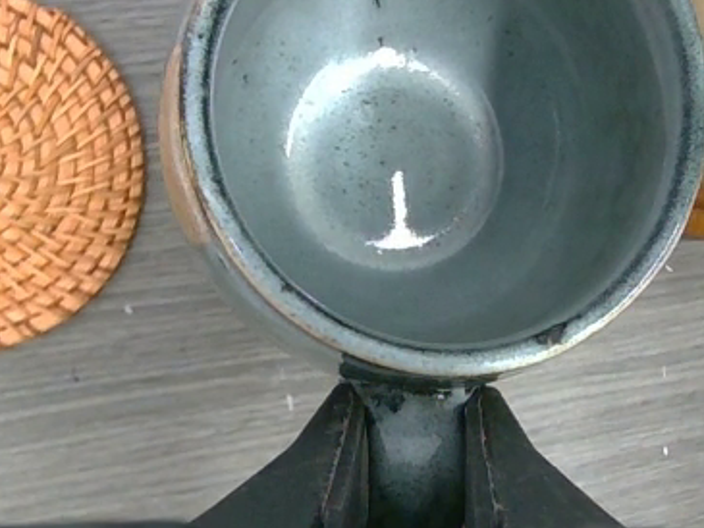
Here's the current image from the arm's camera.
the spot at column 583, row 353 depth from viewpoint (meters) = 0.248
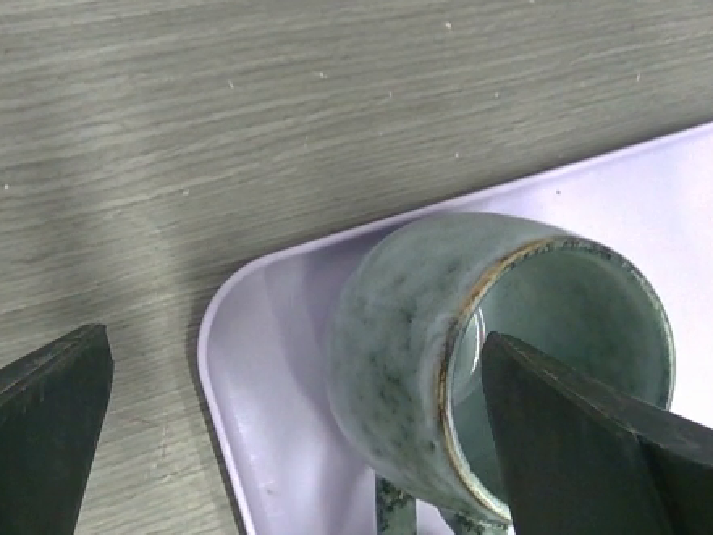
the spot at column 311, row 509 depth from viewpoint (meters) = 0.238
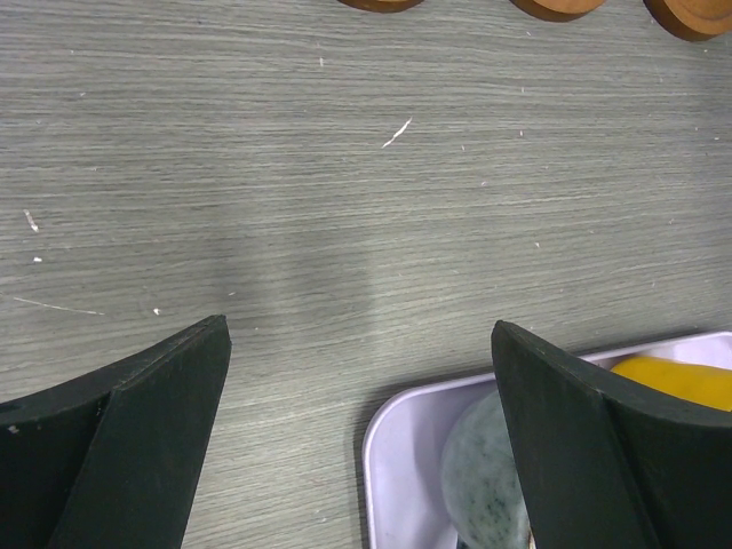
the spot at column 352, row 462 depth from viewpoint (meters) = 0.250
